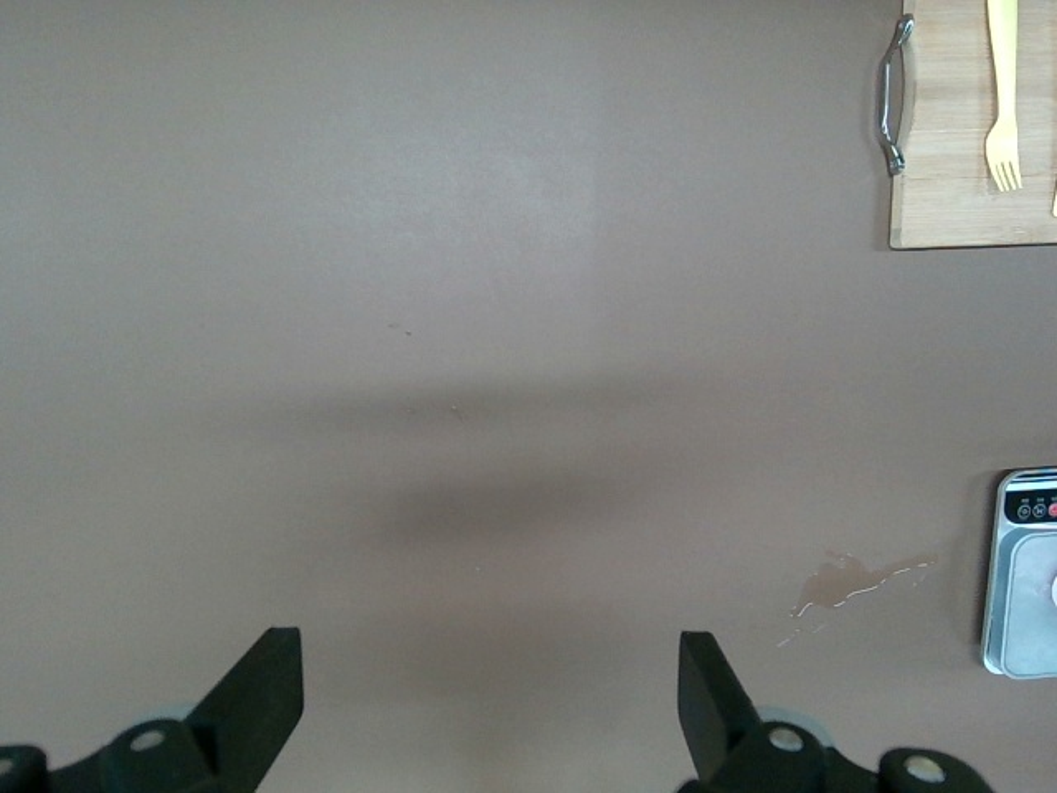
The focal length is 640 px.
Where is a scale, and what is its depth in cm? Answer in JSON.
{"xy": [1018, 643], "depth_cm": 59.0}
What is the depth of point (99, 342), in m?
0.51
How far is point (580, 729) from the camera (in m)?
0.61
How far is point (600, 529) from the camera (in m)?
0.57
